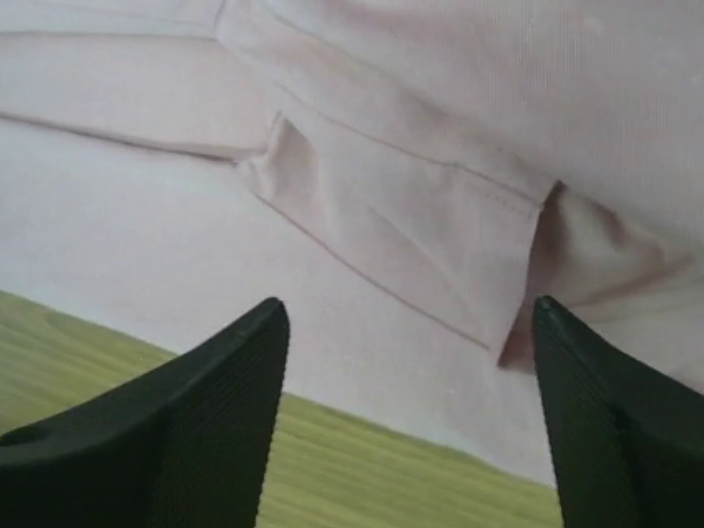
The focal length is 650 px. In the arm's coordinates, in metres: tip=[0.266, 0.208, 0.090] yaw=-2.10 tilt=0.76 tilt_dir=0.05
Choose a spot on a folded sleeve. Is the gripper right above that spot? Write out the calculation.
Folded sleeve: pixel (396, 213)
Spot straight below the gripper: (508, 240)
Gap right in the picture ~ -0.039 m
Gap up in the picture ~ 0.006 m
Picture right, in the arm's axes = (cos(yaw), sin(yaw)) = (cos(-2.10), sin(-2.10)) = (-0.505, -0.863)
Picture up, in the arm's axes = (-sin(yaw), cos(yaw)) = (0.863, -0.505)
Move = gap right * picture right + gap up * picture up = -0.039 * (-0.505, -0.863) + 0.006 * (0.863, -0.505) = (0.025, 0.031) m
Goal = tip + move = (0.266, 0.208) + (0.025, 0.031) = (0.291, 0.239) m
Length of the move = sqrt(0.025**2 + 0.031**2) = 0.040 m
Lined up (within 0.02 m)? 0.040 >= 0.02, so no
